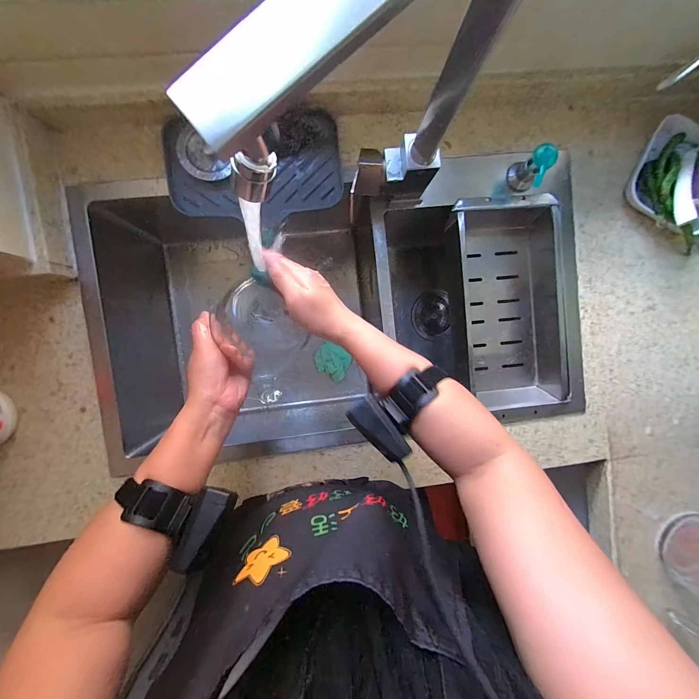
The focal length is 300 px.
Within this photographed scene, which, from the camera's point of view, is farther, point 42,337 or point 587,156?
point 587,156

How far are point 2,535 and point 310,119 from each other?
0.750 meters

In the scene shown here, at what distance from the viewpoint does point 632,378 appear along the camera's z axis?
0.505 meters

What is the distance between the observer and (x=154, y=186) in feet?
1.390

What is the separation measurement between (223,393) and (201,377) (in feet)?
0.095

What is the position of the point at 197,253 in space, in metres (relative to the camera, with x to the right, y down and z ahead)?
(-0.307, -0.193, 0.601)

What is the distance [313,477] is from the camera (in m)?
0.463

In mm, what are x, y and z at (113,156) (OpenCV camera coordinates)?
(-332, -272, 419)

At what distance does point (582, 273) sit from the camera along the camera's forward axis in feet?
1.608

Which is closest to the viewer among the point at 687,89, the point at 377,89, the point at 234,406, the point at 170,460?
the point at 170,460

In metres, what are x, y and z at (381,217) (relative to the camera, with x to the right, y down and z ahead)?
(0.048, -0.199, 0.447)

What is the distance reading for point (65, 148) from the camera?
16.00 inches

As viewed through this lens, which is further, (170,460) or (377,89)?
(377,89)

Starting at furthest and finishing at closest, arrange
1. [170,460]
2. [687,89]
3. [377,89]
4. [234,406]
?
[687,89] > [377,89] > [234,406] > [170,460]

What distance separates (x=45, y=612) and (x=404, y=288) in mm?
647

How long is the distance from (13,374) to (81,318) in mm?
124

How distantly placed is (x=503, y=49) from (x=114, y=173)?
0.551 meters

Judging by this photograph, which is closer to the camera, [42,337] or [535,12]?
[535,12]

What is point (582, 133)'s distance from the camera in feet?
1.578

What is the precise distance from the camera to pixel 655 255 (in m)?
0.497

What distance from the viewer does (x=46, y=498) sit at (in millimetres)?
438

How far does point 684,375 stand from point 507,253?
363 mm

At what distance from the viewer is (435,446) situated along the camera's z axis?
27.9 cm
